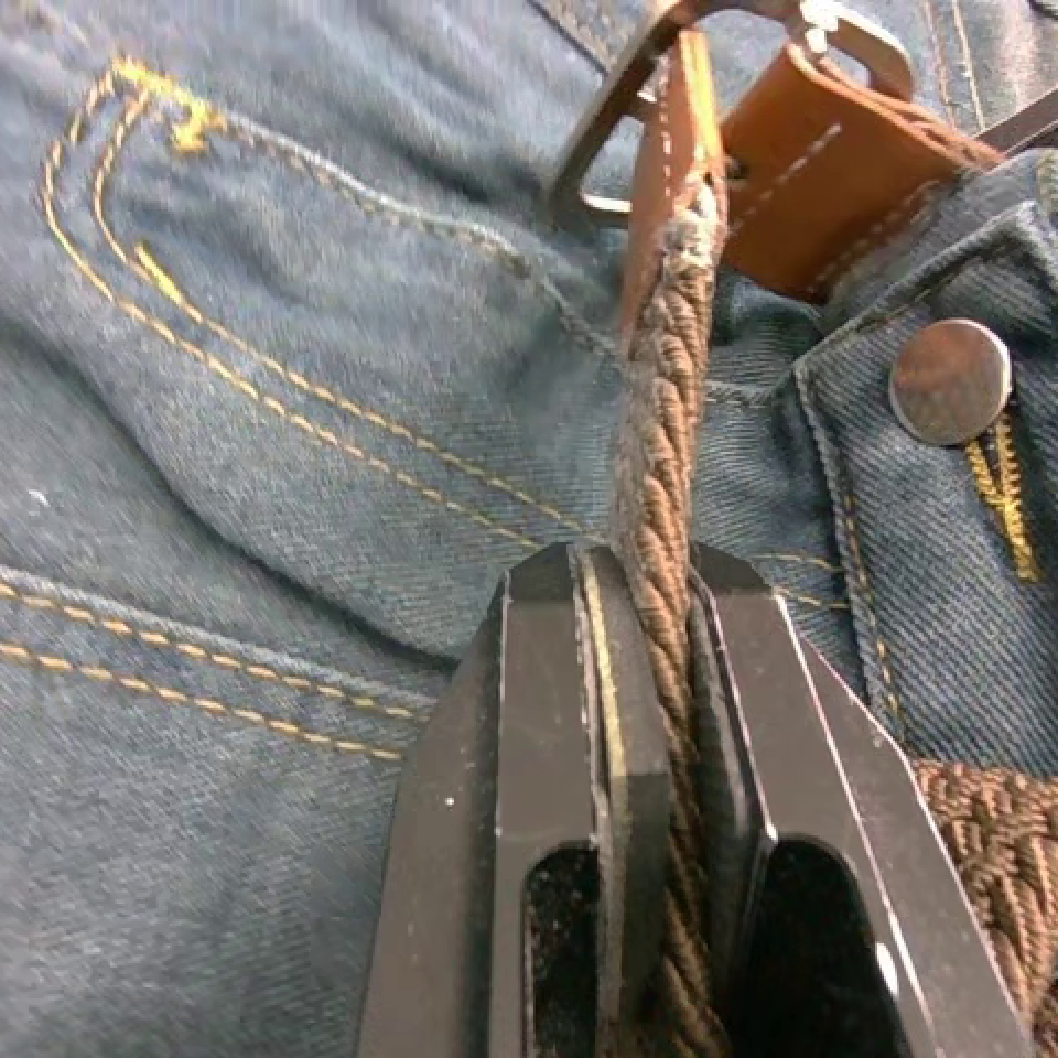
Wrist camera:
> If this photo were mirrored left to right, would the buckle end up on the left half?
Yes.
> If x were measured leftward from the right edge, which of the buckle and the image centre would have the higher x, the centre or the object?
The centre.
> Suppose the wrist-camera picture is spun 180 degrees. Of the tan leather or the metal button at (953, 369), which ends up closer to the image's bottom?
The tan leather.
